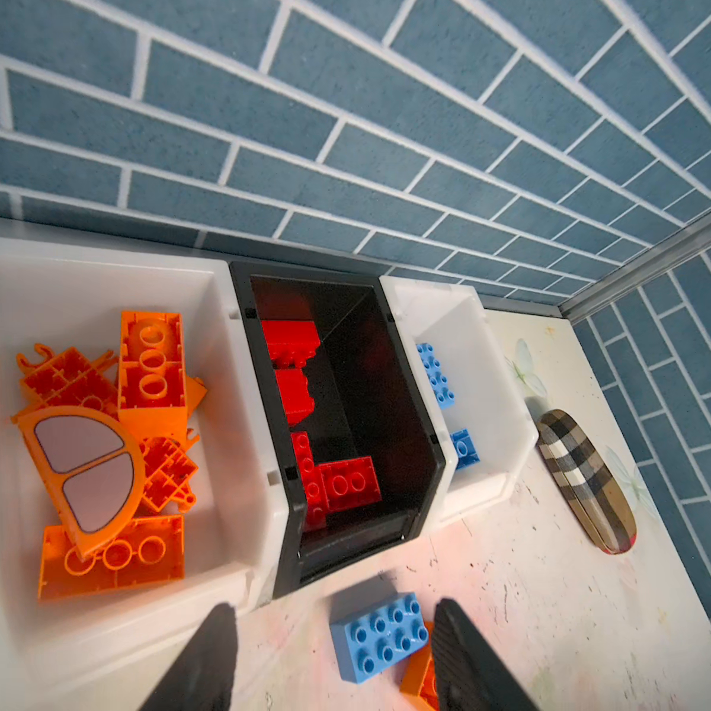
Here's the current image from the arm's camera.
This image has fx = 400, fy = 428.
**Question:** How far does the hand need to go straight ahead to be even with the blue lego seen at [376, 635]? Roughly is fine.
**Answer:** About 10 cm

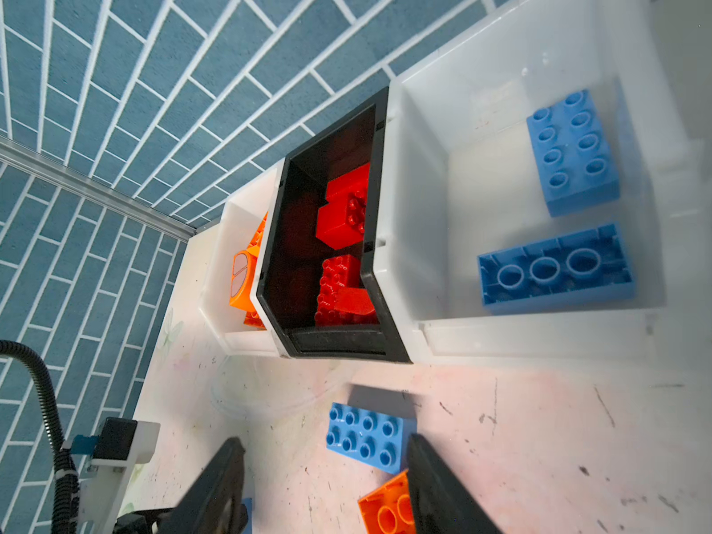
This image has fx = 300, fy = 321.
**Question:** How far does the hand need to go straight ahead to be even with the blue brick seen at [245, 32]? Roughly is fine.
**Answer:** About 29 cm

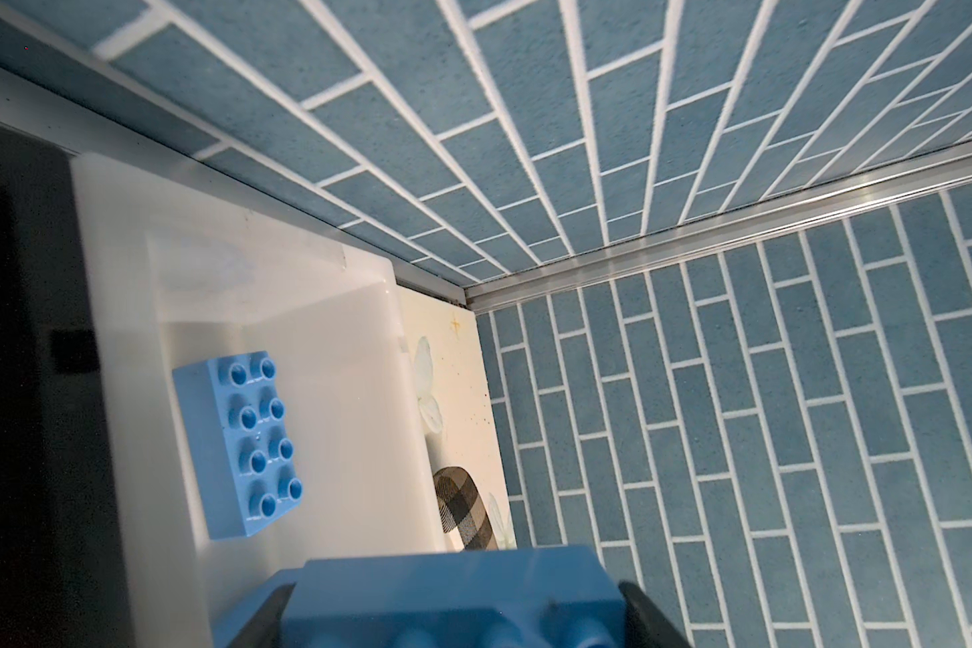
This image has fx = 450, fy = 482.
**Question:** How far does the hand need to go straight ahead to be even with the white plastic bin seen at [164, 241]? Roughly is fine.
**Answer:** About 3 cm

